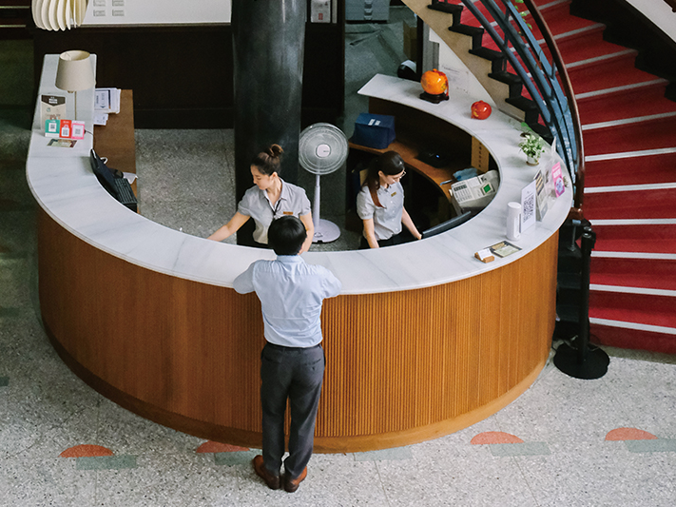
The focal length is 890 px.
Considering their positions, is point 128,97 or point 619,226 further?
point 128,97

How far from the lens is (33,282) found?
6.56m

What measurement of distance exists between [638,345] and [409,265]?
2152mm

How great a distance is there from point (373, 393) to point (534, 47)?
10.9 ft

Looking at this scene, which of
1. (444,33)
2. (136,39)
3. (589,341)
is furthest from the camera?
(136,39)

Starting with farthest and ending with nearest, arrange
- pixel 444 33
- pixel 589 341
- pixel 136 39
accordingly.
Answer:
pixel 136 39
pixel 444 33
pixel 589 341

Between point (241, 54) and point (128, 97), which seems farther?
point (128, 97)

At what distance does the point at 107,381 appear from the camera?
525 cm

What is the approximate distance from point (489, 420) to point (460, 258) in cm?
104

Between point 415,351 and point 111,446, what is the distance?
5.76 ft

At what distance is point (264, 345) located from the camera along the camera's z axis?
4.53m

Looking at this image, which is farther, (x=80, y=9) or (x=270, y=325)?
(x=80, y=9)

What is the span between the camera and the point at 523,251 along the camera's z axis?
16.4ft

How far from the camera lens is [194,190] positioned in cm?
823

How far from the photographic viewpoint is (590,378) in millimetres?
5648

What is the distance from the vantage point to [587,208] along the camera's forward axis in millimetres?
6658

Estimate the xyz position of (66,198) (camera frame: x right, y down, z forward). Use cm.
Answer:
(-168, -34, 546)

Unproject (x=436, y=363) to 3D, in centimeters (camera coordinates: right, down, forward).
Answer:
(54, 60, 484)

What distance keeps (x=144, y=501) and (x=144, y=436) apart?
55 centimetres

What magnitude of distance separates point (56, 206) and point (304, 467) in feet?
7.19

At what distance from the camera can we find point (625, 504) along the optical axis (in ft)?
15.1

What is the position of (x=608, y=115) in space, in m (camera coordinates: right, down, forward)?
(2.21, -1.13, 7.26)

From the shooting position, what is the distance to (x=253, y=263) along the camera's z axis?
4.20 metres
